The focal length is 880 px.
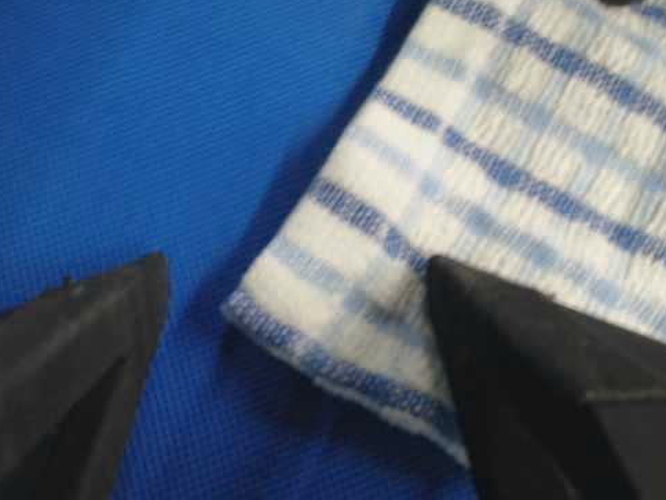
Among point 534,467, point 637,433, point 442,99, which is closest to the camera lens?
point 637,433

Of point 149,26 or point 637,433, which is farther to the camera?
point 149,26

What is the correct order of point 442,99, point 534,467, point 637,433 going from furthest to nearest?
point 442,99 → point 534,467 → point 637,433

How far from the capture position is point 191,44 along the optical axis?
0.604 feet

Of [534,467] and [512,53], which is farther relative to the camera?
[512,53]

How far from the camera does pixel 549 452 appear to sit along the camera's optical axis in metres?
0.104

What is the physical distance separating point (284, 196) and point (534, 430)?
82 millimetres

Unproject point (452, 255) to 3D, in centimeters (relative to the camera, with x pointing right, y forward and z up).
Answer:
(2.3, 16.8, -0.1)

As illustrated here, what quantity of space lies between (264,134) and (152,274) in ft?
0.135

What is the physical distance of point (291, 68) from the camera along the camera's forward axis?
0.184 m

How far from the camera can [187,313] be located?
0.168 metres

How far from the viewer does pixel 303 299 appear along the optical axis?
161 millimetres

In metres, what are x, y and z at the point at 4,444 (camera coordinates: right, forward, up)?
(-0.038, 0.098, -0.022)

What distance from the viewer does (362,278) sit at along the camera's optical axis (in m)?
0.163

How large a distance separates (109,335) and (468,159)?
8.0 cm

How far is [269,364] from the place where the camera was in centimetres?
16.6

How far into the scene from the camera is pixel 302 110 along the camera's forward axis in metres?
0.181

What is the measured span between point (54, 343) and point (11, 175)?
7.1 centimetres

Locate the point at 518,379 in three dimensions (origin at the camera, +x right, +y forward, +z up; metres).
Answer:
(0.024, 0.113, -0.017)

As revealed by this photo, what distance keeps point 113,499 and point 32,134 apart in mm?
75

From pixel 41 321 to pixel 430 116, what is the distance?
0.090 metres

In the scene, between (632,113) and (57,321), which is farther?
(632,113)

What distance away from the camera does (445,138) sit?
0.176 meters
